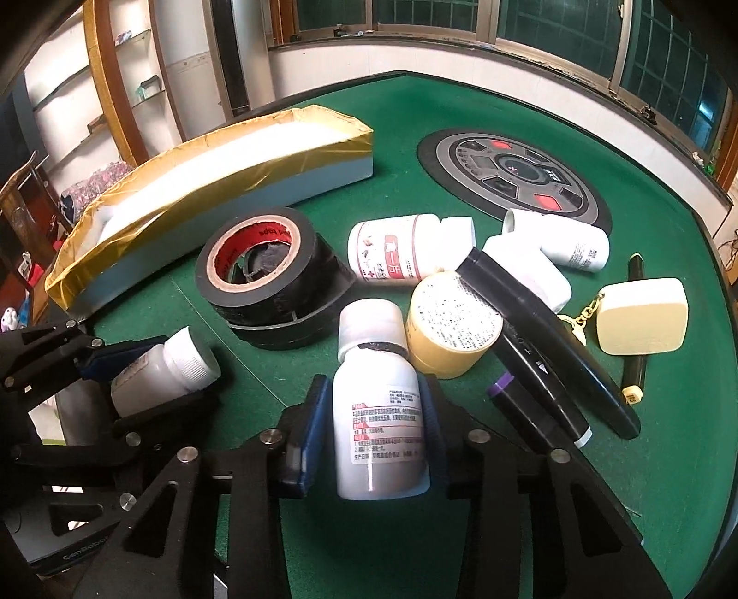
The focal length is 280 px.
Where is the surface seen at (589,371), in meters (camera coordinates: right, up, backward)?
(0.102, -0.027, -0.101)

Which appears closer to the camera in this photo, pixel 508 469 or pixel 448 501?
pixel 508 469

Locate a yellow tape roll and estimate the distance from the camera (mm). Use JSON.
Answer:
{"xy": [452, 322], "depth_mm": 113}

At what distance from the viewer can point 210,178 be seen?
24.0 centimetres

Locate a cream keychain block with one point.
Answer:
[641, 316]

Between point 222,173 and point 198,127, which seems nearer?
point 222,173

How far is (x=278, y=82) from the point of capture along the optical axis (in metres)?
1.41

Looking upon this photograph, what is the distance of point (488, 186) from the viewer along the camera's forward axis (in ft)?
0.74

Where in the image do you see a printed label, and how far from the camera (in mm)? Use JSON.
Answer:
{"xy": [378, 414], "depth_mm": 93}

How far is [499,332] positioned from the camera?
11.1 cm

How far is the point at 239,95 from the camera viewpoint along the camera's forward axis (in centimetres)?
120.0

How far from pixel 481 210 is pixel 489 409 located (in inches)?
6.09

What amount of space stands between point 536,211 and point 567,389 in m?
0.16

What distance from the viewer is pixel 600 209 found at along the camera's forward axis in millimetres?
224

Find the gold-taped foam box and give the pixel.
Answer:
(193,184)

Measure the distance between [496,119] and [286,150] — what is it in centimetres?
34.6

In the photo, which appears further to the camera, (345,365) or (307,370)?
(307,370)

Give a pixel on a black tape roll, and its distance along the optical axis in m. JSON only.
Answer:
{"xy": [267, 281], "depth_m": 0.114}

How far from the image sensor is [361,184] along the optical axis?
0.22 meters

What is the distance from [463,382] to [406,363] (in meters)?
0.04

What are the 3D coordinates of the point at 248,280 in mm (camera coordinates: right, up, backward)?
(-60, 16, -132)

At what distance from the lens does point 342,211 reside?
0.664 feet
